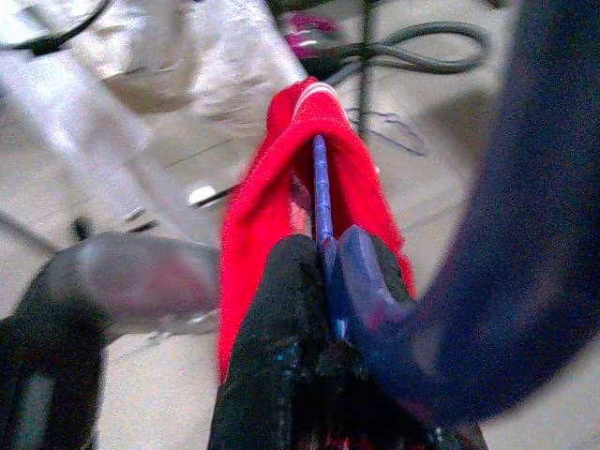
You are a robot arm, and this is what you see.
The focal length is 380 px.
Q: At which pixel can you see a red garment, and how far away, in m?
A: x=281, y=197, 0.130 metres
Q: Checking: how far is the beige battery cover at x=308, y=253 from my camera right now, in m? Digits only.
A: not visible
